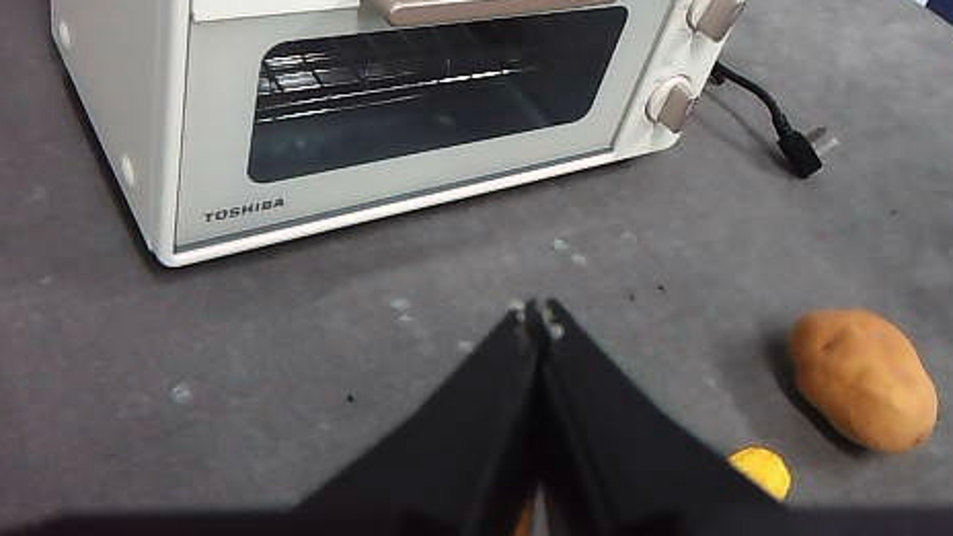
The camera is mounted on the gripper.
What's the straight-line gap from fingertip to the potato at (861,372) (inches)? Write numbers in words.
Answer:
Seventeen inches.
